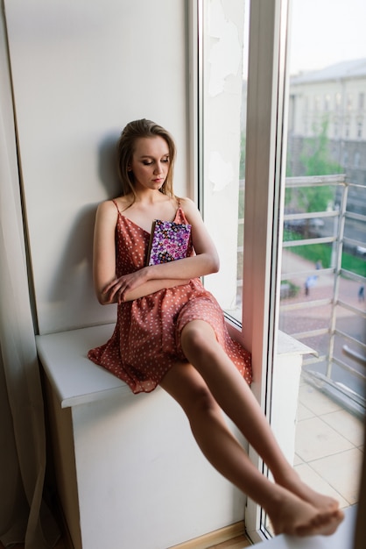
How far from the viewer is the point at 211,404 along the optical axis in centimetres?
116

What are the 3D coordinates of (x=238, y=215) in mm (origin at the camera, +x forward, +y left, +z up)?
(1750, -191, 203)

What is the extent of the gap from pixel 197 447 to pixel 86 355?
0.44 meters

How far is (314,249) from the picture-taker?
4.40 feet

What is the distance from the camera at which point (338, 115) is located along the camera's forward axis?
1.15 m

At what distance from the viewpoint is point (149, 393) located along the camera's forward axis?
4.76 feet

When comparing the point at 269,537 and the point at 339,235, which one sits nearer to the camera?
the point at 339,235

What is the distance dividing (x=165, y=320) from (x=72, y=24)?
0.94 meters

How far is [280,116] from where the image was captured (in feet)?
4.33

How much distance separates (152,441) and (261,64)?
1092mm

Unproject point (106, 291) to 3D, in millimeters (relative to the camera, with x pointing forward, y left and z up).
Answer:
(1530, 230, -51)

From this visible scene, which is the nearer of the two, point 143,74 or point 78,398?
point 78,398

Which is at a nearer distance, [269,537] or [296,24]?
[296,24]

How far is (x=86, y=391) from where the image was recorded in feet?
4.45

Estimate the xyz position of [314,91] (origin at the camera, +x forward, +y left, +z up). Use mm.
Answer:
(1229, -318, 440)

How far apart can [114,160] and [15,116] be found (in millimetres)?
334

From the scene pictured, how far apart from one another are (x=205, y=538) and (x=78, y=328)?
807 millimetres

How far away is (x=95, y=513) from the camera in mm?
1466

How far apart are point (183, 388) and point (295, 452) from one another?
21.0 inches

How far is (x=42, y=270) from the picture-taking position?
1.66 metres

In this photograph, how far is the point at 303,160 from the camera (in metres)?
1.30
